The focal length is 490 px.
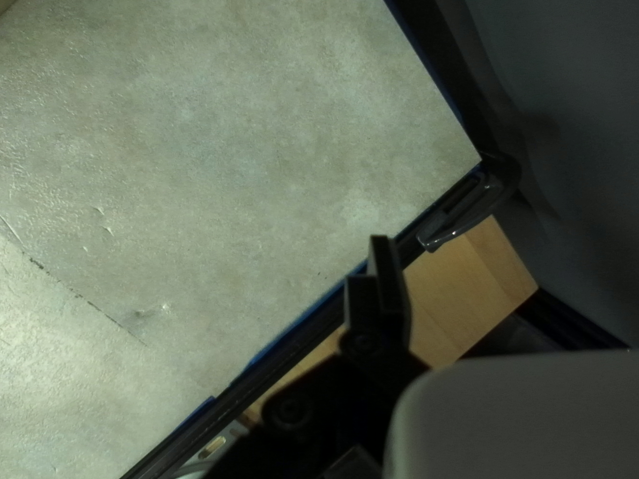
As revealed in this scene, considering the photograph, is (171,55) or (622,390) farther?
(171,55)

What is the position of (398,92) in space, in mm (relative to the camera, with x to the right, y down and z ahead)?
(60, -112, 380)

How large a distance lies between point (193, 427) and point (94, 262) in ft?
0.548

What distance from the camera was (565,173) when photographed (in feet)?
1.532

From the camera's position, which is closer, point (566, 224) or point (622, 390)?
point (622, 390)

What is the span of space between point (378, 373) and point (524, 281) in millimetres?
432

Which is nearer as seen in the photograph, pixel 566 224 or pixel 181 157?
pixel 181 157

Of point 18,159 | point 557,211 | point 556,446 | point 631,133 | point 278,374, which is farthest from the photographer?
point 557,211

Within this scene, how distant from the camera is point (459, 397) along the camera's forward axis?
7.4 cm

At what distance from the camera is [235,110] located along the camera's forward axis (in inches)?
13.84

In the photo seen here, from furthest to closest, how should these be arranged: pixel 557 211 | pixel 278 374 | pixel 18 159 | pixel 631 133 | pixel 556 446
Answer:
pixel 557 211, pixel 278 374, pixel 631 133, pixel 18 159, pixel 556 446

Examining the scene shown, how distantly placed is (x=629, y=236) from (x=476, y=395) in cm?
45.4

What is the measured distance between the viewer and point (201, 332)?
404 mm

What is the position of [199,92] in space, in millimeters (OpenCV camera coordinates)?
(-82, -101, 340)

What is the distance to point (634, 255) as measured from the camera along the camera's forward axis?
18.29 inches

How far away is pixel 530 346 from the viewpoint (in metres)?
0.719

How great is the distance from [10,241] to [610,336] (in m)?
0.653

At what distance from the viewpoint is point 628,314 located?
552 millimetres

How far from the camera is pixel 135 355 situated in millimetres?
395

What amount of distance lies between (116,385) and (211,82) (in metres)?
0.249

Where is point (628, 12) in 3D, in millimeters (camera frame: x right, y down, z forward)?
(186, -137, 300)

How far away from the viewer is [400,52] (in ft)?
1.214

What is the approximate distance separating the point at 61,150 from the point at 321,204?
0.612 feet
